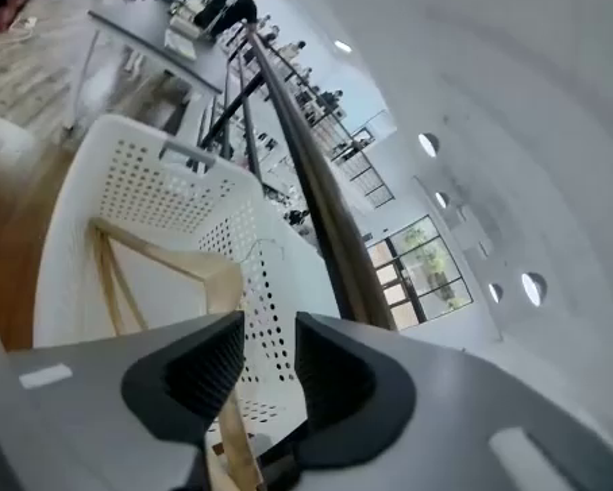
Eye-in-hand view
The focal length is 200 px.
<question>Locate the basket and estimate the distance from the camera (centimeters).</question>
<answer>(150, 189), 25.6 cm</answer>
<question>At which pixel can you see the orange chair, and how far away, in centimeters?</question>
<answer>The camera can't see the orange chair from here.</answer>
